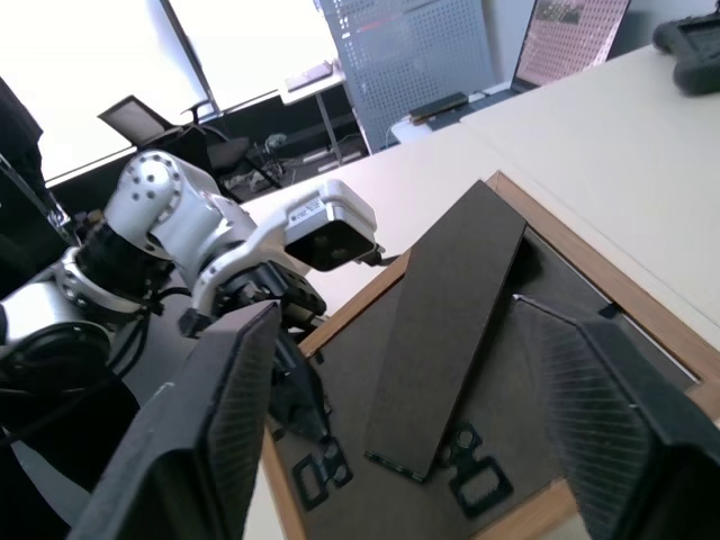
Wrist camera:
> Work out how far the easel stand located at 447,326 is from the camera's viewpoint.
0.199 metres
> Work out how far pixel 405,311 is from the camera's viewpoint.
0.220 metres
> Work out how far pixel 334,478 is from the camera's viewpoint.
0.207 metres
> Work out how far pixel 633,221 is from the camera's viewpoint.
0.411 metres
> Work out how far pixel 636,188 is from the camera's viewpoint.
0.448 metres
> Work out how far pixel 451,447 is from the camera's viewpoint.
0.180 metres
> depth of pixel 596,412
0.071 metres
